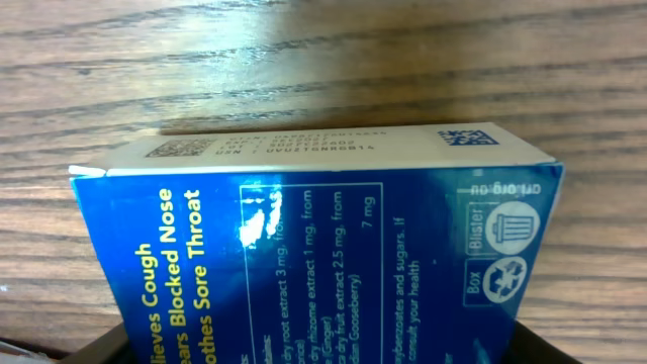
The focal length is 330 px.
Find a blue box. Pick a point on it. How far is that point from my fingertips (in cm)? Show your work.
Where the fingertips would meet: pixel (319, 301), depth ≈ 9.5 cm
Blue box: pixel (325, 247), depth ≈ 5.5 cm
Forward = object depth - fingertip depth = 5.5 - 9.5 = -4.0 cm
Right of the fingertips ≈ 0.1 cm
Down from the fingertips ≈ -2.4 cm
Distance = √(forward² + right² + down²) = √((-4.0)² + 0.1² + (-2.4)²) = 4.7 cm
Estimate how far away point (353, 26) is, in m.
0.070
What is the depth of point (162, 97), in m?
0.078
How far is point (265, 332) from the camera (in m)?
0.061
